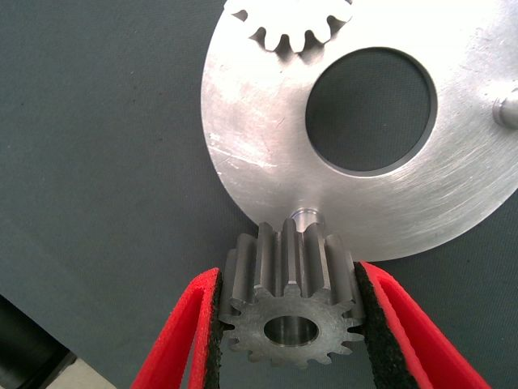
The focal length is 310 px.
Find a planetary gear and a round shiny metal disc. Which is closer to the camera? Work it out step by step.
Planetary gear: at (290, 307), depth ≈ 8.2 cm
Round shiny metal disc: at (396, 211), depth ≈ 14.1 cm
Comparison: 8.2 < 14.1
Closer: planetary gear
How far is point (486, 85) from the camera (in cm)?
11.6
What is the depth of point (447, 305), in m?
0.165
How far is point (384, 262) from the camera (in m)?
0.157
